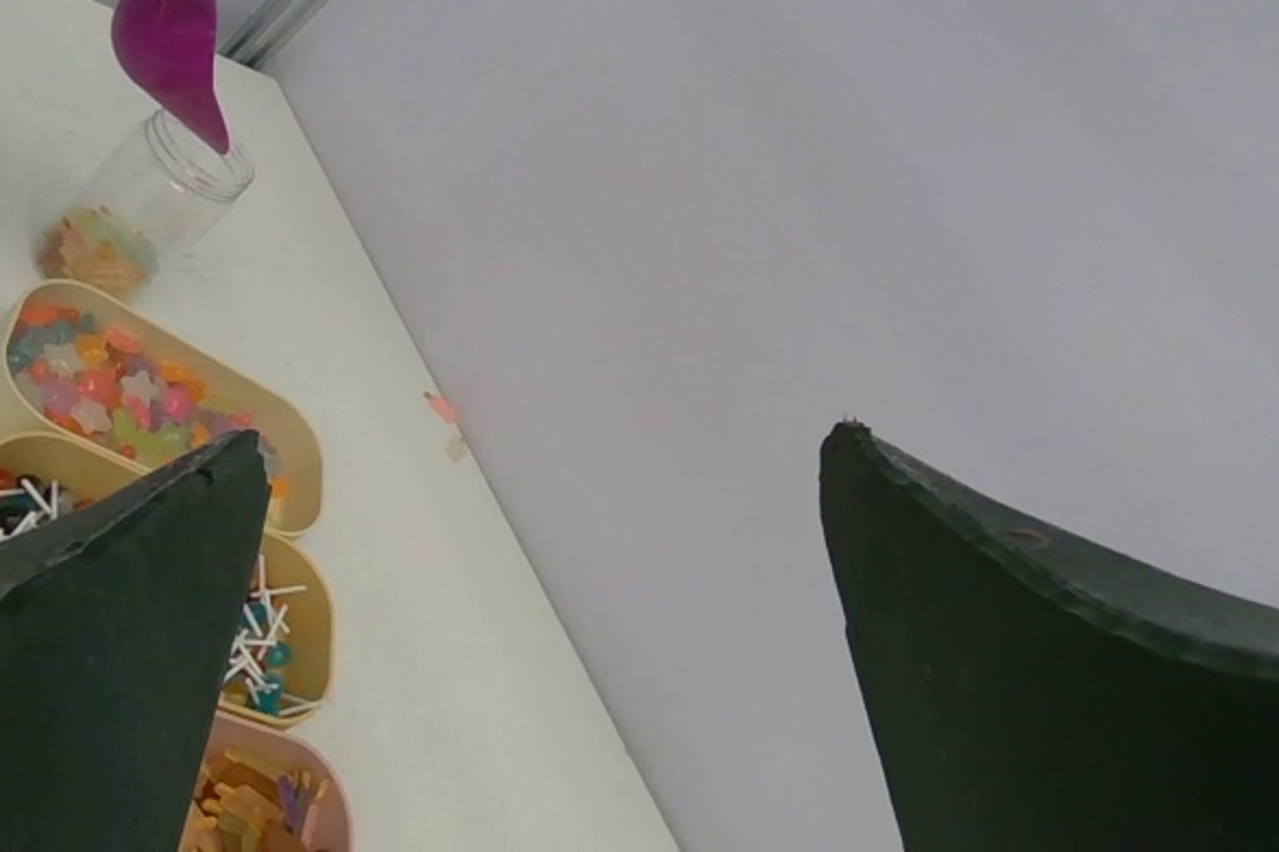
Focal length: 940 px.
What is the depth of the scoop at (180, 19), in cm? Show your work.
Real size ≈ 4.8 cm
Edge pixels: (112, 25), (217, 16)
Size in pixels = √((217 - 112)² + (25 - 16)²) = 105 px
Distance = focal length · real size / size in pixels = 940 · 4.8 / 105 = 43.0 cm
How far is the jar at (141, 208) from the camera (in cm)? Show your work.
Real size ≈ 6.1 cm
Edge pixels: (98, 169), (183, 247)
Size in pixels = √((183 - 98)² + (247 - 169)²) = 115 px
Distance = focal length · real size / size in pixels = 940 · 6.1 / 115 = 49.9 cm
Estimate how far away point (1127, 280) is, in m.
0.587
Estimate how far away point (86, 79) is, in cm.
68.4
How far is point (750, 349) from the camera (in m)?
0.699
